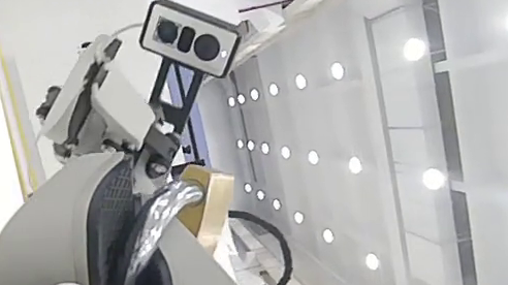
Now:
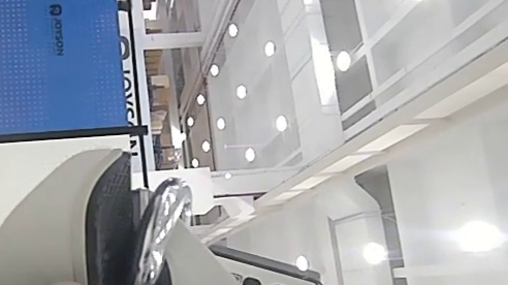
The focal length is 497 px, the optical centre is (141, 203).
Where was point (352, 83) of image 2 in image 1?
out of view
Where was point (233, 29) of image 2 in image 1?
out of view
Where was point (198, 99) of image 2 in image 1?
out of view
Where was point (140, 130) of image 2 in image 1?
out of view
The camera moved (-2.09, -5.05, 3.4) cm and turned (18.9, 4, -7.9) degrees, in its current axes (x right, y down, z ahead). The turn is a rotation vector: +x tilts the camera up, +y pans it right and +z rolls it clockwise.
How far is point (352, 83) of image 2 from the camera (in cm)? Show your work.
In image 1: out of view, so can't triangulate
Depth ~ 737.4 cm
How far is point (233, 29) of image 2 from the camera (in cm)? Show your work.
In image 1: out of view, so can't triangulate
Depth ~ 870.4 cm
